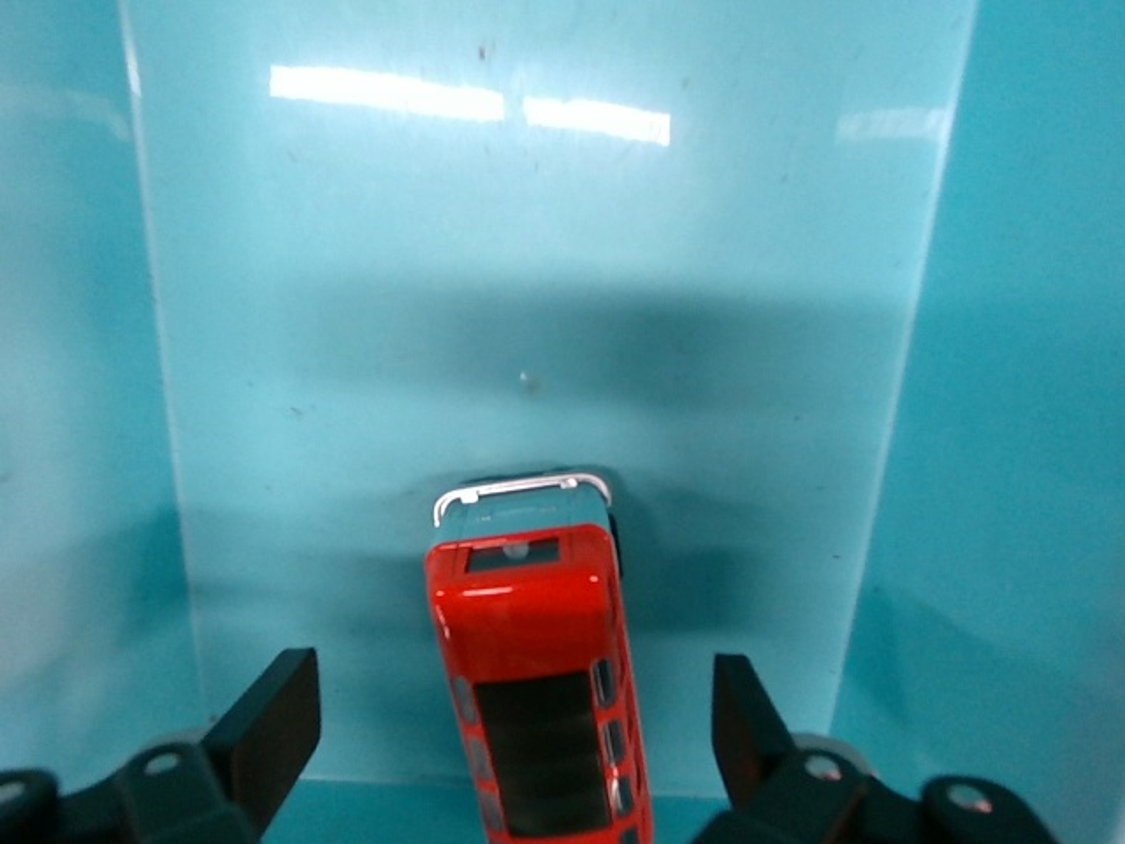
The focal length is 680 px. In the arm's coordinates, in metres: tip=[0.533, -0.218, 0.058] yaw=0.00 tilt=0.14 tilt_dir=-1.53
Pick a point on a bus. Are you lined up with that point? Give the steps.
Bus: at (537, 688)
Spot straight below the gripper: (522, 672)
Gap right in the picture ≈ 0.004 m
Gap up in the picture ≈ -0.003 m
Picture right, in the arm's axes = (cos(yaw), sin(yaw)) = (cos(0.00), sin(0.00)) = (1.000, 0.000)
Picture up, in the arm's axes = (-sin(yaw), cos(yaw)) = (0.000, 1.000)
Move = gap right × picture right + gap up × picture up = 0.004 × (1.000, 0.000) + (-0.003) × (0.000, 1.000) = (0.004, -0.003) m
New position = tip + move = (0.533, -0.218) + (0.004, -0.003) = (0.537, -0.221) m
Distance to move = √(0.004² + (-0.003)²) = 0.005 m
Lined up (within 0.02 m)? 0.005 < 0.02, so yes
